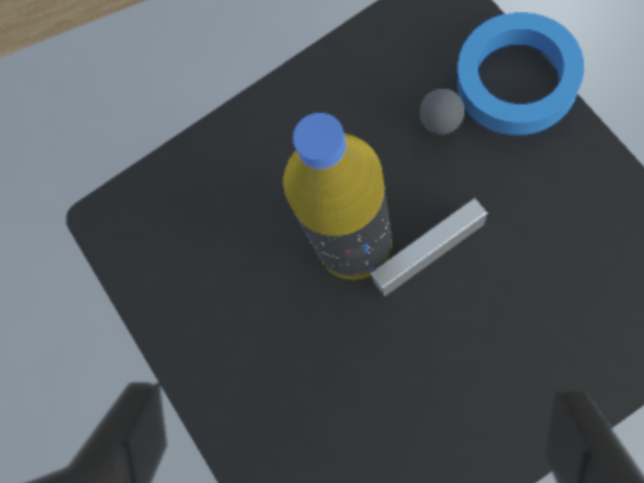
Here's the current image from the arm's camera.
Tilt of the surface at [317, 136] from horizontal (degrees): 0°
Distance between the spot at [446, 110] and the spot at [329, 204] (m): 0.202 m
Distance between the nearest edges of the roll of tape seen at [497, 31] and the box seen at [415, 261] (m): 0.080 m
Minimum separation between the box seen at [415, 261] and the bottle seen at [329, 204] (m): 0.005 m
